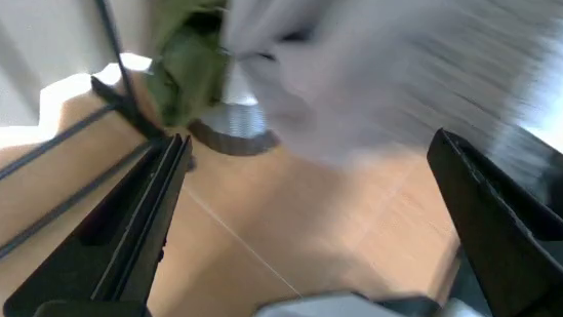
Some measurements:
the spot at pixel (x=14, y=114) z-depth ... 79.0 cm
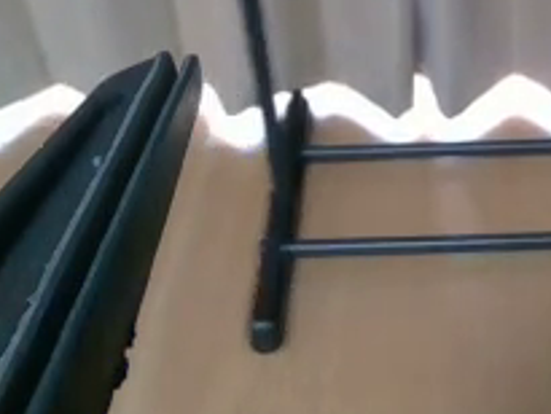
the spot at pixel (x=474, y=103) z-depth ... 119.0 cm
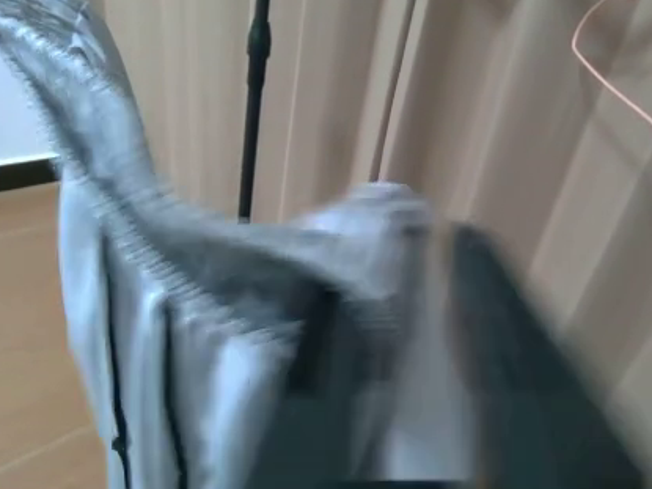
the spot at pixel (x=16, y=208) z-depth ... 183.2 cm
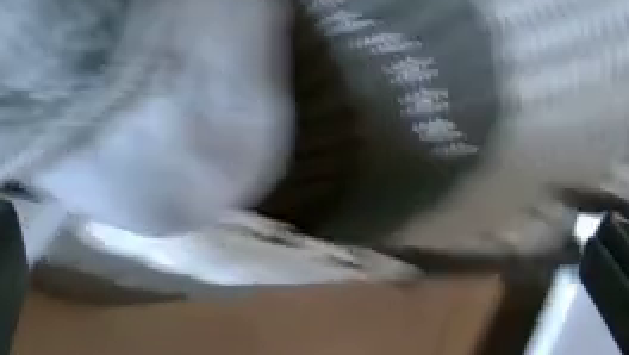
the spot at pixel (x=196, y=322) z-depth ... 81.8 cm
